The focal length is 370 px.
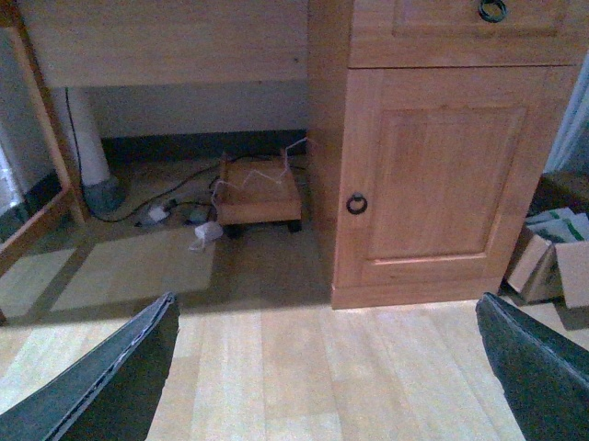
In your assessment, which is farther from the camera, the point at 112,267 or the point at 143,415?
the point at 112,267

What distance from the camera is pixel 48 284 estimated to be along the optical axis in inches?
38.75

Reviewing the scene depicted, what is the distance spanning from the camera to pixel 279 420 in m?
0.639

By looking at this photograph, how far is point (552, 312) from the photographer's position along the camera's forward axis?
0.797 meters

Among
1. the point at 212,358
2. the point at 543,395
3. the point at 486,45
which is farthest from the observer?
the point at 212,358

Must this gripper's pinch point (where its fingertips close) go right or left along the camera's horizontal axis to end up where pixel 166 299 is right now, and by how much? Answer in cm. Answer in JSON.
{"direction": "left", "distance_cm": 4.1}

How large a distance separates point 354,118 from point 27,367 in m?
0.811

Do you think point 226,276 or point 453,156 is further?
point 226,276

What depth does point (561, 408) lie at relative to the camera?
0.073m

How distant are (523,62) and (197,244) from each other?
36.21 inches

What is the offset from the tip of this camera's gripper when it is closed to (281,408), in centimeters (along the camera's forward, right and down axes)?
(55.7, -3.3, 30.9)

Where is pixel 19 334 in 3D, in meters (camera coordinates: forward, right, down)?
(0.819, -0.621, 0.249)

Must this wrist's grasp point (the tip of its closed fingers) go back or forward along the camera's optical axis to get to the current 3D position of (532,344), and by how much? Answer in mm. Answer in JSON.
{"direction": "back", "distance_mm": 21}

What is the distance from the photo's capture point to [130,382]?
7.6cm

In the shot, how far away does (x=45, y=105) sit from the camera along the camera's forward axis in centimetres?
109.9

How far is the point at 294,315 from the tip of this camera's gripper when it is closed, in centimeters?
78.4

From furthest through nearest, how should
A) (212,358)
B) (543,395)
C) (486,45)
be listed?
1. (212,358)
2. (486,45)
3. (543,395)

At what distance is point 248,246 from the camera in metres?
1.102

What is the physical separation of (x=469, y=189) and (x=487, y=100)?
0.571ft

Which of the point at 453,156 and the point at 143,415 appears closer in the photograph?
the point at 143,415

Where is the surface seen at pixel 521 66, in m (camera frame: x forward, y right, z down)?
(0.613, 0.382, -0.268)

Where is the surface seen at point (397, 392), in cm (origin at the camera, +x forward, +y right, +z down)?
(68.1, 19.1, 31.5)

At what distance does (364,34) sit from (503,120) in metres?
0.305

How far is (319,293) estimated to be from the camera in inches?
36.44

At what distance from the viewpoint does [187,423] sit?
2.086 feet

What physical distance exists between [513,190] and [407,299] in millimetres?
316

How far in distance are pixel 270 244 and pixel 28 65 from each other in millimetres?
858
